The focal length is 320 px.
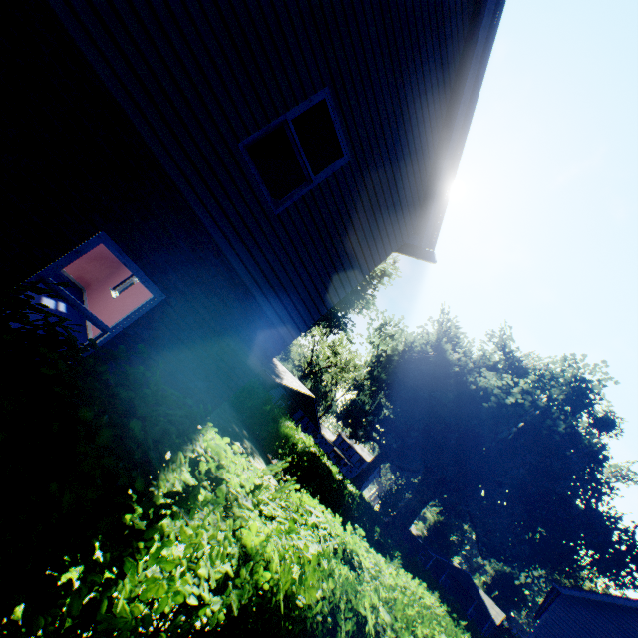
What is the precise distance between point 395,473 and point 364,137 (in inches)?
2905

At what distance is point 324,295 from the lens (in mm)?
5863

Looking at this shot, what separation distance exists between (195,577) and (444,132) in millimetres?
7118

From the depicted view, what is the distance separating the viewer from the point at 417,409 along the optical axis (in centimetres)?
2717

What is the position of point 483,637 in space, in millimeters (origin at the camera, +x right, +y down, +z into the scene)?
(16025, 30936, 30984)

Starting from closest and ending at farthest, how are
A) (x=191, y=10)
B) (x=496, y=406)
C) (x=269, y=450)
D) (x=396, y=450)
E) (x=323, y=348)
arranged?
(x=191, y=10) → (x=269, y=450) → (x=496, y=406) → (x=396, y=450) → (x=323, y=348)

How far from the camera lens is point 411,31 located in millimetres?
4883

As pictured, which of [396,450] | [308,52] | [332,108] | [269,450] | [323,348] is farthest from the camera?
[323,348]

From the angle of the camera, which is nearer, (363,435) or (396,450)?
(396,450)

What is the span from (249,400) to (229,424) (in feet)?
18.6

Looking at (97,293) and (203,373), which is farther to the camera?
(97,293)

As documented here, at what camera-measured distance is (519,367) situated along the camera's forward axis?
30.6 metres

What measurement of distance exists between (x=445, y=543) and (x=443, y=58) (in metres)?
76.3

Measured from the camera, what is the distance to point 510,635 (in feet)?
187

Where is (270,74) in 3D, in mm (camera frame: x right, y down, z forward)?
(-603, -3052, 3979)

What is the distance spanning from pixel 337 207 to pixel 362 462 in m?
80.1

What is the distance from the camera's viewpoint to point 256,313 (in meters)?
5.16

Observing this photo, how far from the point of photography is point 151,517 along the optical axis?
4.48 ft

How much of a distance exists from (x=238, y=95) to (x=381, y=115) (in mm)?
2413

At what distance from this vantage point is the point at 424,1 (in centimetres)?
482

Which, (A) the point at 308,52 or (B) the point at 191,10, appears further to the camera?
(A) the point at 308,52

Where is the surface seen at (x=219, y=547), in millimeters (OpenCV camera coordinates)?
(-530, 1221, 1703)

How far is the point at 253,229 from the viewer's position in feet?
15.1
